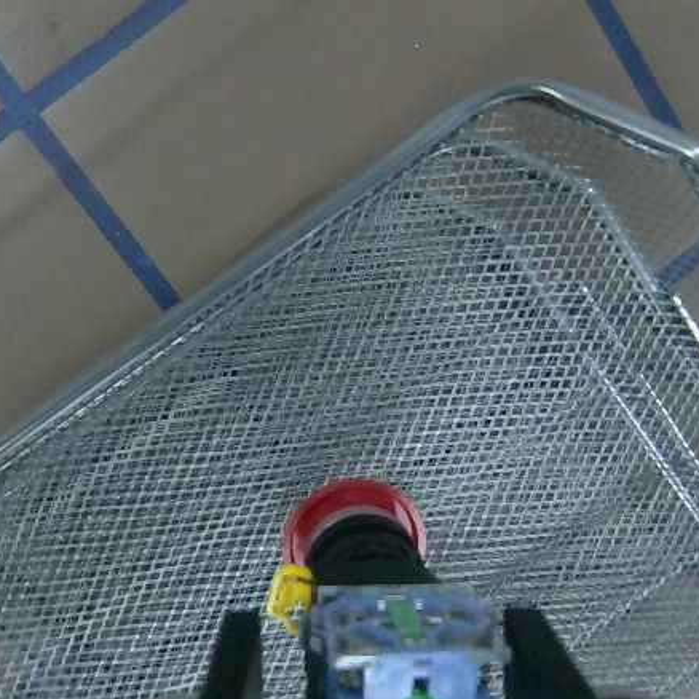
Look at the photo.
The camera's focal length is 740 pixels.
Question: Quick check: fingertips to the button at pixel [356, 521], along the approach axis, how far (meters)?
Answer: 0.094 m

